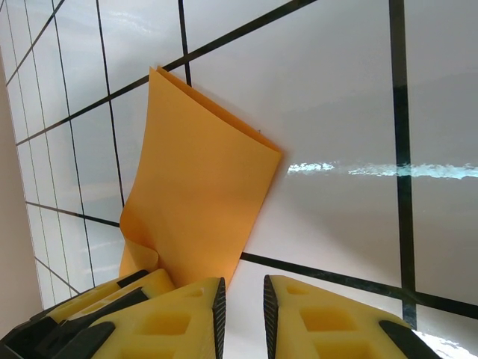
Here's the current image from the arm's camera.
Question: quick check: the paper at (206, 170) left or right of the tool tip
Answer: Left.

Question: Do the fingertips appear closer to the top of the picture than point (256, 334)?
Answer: Yes.

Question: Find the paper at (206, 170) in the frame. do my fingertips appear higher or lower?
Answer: Lower.

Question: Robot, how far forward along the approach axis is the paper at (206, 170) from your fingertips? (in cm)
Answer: 6.9 centimeters.

